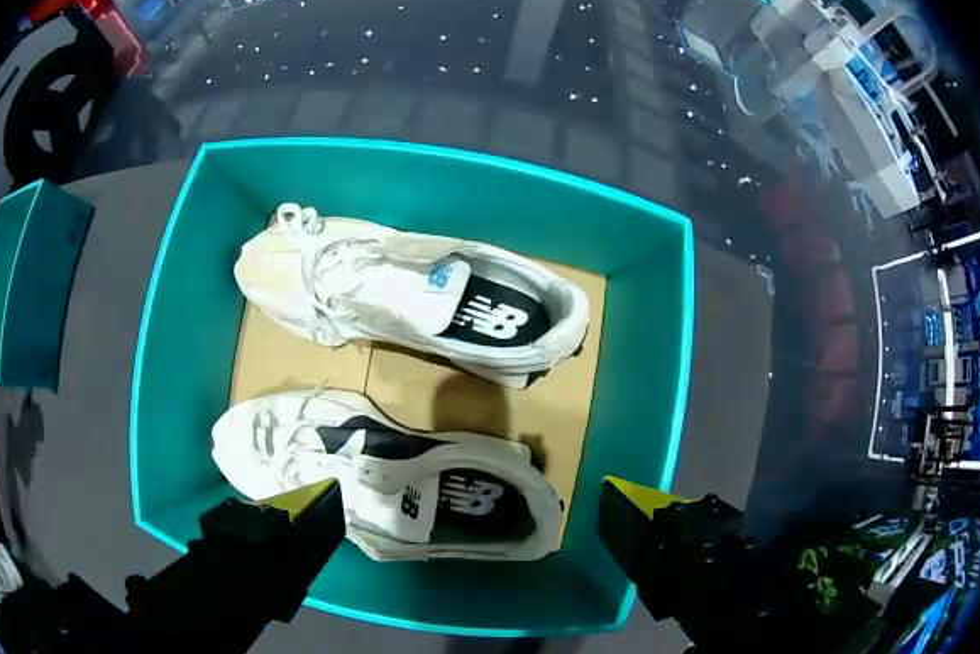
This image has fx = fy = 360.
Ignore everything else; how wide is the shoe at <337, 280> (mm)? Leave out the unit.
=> 77
